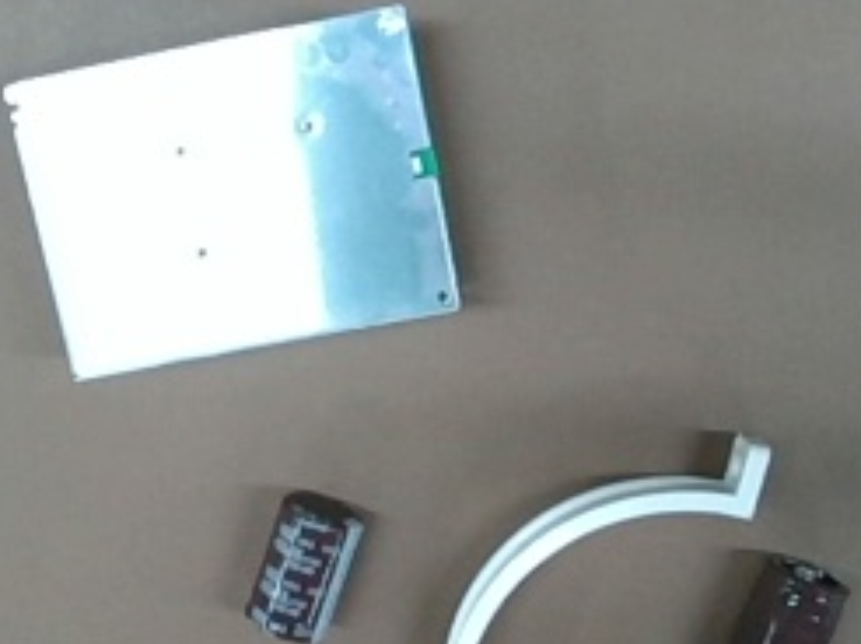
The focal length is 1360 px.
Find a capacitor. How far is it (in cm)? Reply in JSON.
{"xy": [309, 565], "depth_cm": 46.7}
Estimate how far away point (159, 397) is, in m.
0.49
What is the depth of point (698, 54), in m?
0.46
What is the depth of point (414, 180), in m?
0.43
